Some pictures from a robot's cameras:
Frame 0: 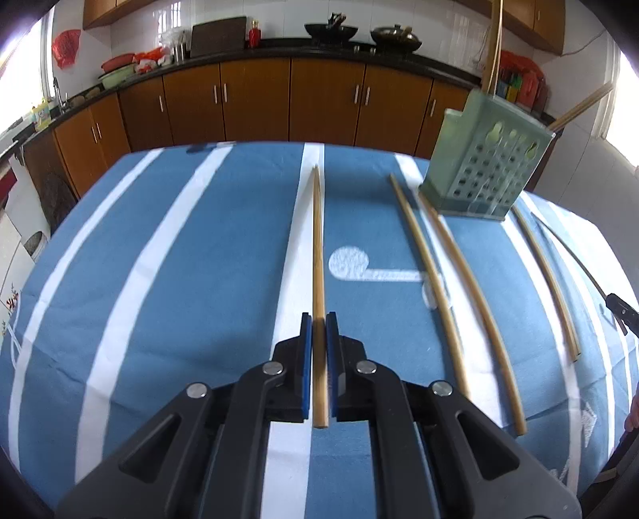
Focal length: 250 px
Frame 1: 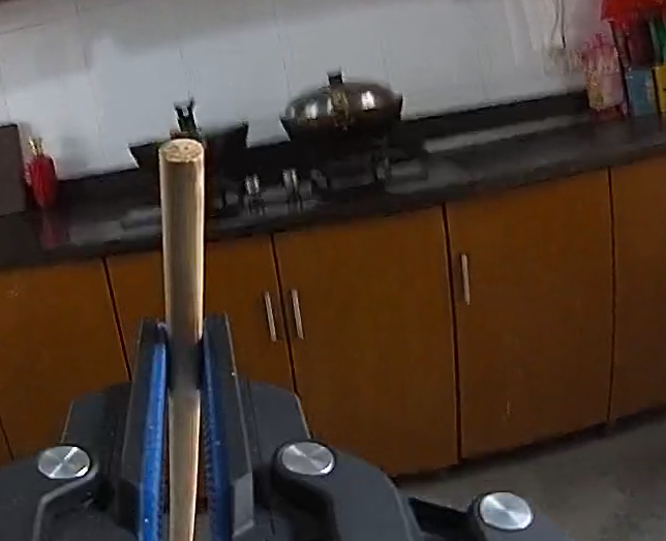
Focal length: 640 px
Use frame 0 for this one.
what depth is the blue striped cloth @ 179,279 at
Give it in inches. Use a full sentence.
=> The depth of the blue striped cloth @ 179,279 is 6.5 inches.
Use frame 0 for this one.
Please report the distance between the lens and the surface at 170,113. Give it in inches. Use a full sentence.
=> Judging by eye, the surface at 170,113 is 42.2 inches from the camera.
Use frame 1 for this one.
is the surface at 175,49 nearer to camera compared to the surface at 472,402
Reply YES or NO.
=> NO.
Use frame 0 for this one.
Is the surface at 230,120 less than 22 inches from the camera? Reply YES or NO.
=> NO.
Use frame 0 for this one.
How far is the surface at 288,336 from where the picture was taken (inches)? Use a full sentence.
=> The surface at 288,336 has a depth from the camera of 5.8 inches.
